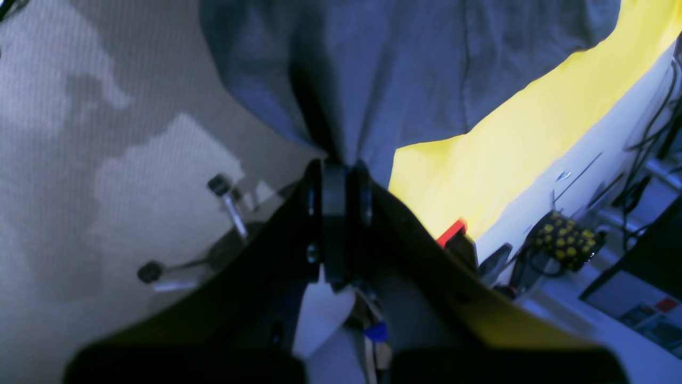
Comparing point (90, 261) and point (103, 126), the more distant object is point (90, 261).
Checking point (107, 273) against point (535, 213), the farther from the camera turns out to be point (107, 273).
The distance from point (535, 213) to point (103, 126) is 36.1 inches.
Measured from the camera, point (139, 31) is 24.5 inches away.
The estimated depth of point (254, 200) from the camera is 40.3 inches.
